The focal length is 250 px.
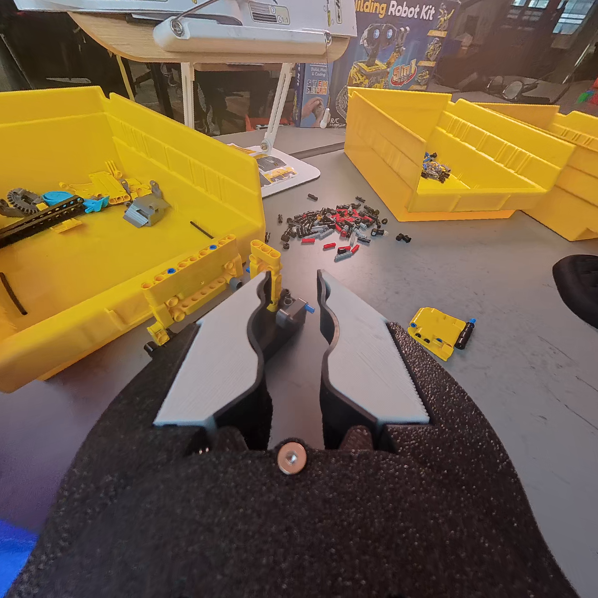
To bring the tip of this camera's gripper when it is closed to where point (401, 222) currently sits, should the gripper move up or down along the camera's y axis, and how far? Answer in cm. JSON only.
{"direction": "up", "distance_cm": 9.3}

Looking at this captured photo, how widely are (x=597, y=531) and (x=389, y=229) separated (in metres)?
0.305

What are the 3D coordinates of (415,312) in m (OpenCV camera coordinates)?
(0.114, 0.014, 0.246)

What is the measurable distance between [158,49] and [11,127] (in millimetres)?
188

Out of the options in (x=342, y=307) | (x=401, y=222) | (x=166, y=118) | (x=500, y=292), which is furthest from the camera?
(x=401, y=222)

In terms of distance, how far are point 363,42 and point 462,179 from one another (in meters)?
0.352

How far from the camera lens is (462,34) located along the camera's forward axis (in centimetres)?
67.8

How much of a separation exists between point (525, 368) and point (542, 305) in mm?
100

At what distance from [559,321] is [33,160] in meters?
0.601

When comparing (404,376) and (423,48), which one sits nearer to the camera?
(404,376)

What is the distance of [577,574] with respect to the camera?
13.2 cm

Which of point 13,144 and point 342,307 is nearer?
point 342,307

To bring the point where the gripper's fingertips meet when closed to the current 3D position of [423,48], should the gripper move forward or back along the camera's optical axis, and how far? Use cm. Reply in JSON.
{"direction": "forward", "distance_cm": 39.4}

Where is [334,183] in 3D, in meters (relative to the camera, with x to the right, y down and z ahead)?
(0.060, -0.192, 0.419)

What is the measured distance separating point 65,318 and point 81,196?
0.246 m

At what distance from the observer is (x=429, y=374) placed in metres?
0.075

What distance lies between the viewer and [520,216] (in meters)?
0.396

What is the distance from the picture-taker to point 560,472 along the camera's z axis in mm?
164

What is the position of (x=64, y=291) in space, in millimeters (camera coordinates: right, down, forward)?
(-207, -6, 222)

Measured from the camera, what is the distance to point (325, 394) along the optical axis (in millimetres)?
75

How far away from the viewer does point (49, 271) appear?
0.235 metres

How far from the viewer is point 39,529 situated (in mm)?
127

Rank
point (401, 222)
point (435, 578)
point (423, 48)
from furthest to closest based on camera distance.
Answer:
point (423, 48), point (401, 222), point (435, 578)

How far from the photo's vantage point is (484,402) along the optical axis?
19.1 centimetres

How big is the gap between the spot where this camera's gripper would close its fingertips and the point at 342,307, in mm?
55

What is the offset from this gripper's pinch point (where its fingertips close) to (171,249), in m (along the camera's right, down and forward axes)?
(-0.138, -0.039, 0.119)

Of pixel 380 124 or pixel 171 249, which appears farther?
pixel 380 124
